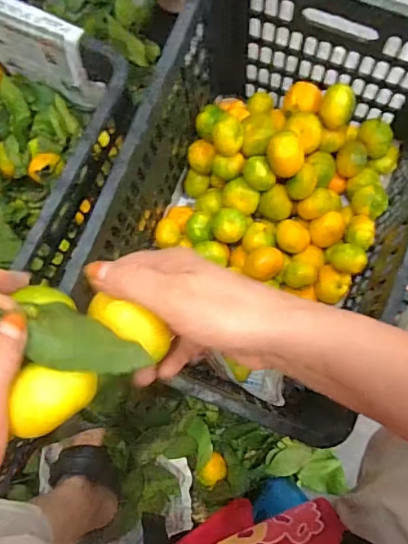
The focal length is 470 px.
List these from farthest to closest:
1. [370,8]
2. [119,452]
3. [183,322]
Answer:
[119,452] > [370,8] > [183,322]

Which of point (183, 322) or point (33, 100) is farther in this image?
point (33, 100)

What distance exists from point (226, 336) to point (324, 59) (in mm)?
548

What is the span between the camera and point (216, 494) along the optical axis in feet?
2.270

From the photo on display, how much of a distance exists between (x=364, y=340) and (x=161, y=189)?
0.497 m

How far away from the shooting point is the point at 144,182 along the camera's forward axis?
623 mm

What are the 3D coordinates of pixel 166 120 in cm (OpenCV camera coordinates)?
(-4.7, -19.0, 62.5)

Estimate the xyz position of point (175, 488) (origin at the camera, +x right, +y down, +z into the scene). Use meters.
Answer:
(-0.043, 0.326, 0.677)

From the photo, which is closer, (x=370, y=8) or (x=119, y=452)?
(x=370, y=8)

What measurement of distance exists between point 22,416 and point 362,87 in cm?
64.2

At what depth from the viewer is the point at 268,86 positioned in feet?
2.518

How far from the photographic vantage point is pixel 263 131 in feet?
2.296

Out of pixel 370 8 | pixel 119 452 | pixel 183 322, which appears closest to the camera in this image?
pixel 183 322

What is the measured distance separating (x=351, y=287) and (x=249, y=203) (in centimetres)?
20.1

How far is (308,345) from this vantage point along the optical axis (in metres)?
0.245

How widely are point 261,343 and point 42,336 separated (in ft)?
0.393

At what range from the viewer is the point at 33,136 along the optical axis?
0.737m

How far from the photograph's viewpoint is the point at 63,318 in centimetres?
26.0

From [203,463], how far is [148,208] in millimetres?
393

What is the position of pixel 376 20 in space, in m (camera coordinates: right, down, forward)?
(0.204, -0.293, 0.585)

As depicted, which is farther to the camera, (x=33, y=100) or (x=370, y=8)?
(x=33, y=100)

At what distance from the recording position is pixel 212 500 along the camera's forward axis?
2.262 feet

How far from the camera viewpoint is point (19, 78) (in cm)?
73.9
